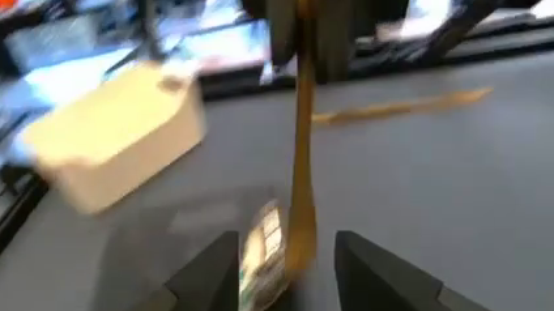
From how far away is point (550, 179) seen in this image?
0.375m

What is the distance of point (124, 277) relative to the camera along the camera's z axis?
1.092ft

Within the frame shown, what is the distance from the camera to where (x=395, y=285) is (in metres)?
0.075

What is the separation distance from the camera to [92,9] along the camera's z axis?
1830mm

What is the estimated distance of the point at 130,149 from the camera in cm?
45.8

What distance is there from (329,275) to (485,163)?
185 mm

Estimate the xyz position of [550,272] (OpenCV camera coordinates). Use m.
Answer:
(0.193, 0.083, 0.308)

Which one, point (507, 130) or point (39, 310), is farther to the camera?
point (507, 130)

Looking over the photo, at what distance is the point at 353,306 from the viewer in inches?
3.60

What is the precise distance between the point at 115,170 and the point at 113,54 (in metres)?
3.269

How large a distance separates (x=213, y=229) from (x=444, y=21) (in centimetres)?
40.1

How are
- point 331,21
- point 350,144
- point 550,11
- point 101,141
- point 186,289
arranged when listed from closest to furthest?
point 186,289 → point 331,21 → point 350,144 → point 101,141 → point 550,11

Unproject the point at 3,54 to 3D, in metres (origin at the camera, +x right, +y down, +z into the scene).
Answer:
(-2.343, -0.868, 3.471)

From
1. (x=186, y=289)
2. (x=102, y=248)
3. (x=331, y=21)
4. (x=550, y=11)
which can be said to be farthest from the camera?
(x=550, y=11)

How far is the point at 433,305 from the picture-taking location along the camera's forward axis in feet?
0.224

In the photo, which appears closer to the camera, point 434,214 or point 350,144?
point 434,214

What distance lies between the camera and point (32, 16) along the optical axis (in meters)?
1.865

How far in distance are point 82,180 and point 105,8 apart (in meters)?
1.629

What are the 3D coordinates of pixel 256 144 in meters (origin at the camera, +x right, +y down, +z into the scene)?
(-0.025, -0.013, 0.509)

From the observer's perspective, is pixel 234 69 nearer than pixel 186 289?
No

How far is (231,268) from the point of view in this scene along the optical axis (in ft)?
0.272

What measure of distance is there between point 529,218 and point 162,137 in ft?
1.211
